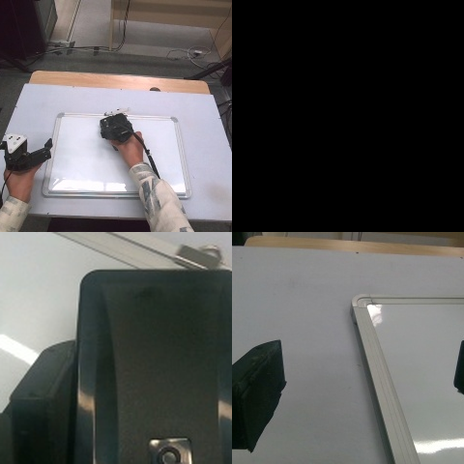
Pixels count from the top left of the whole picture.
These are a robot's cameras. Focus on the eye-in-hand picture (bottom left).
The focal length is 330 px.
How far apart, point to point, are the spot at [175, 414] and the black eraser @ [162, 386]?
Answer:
0.8 centimetres.
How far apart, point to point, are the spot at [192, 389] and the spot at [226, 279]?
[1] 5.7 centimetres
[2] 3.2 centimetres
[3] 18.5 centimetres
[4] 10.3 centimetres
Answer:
2
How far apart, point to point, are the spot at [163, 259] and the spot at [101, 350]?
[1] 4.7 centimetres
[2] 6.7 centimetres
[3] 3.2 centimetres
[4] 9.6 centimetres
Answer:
2
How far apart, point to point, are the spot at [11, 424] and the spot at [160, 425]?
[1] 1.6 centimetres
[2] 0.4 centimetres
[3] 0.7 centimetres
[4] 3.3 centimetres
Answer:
4
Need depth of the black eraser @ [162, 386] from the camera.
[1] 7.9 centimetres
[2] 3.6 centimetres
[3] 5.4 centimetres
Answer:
1
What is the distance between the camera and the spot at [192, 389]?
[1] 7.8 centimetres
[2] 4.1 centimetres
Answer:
1
